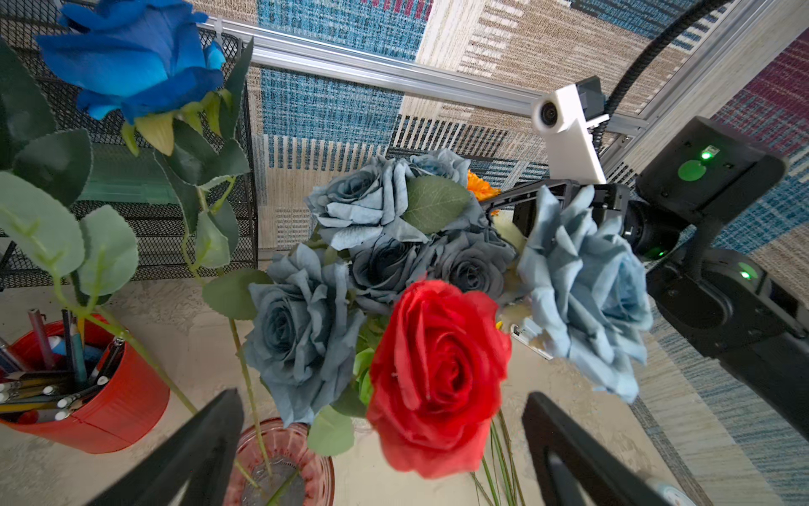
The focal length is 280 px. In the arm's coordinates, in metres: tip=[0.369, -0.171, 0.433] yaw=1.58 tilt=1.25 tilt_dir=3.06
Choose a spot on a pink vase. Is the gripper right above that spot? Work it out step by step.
Pink vase: pixel (310, 491)
Going straight down, the gripper lands at: (371, 429)
Gap right in the image ≈ -0.010 m
Gap up in the image ≈ -0.002 m
Image right, in the arm's axes = (cos(yaw), sin(yaw)) = (cos(1.58), sin(1.58)) = (-0.009, 1.000)
Image up, in the arm's axes = (-sin(yaw), cos(yaw)) = (-1.000, -0.009)
Move = gap right × image right + gap up × image up = -0.010 × (-0.009, 1.000) + (-0.002) × (-1.000, -0.009) = (0.002, -0.010) m
New position = tip + move = (0.369, -0.171) + (0.002, -0.010) = (0.371, -0.181) m
Length of the move = √(0.002² + (-0.010)²) = 0.010 m
Lined up (within 0.02 m)? 0.010 < 0.02, so yes
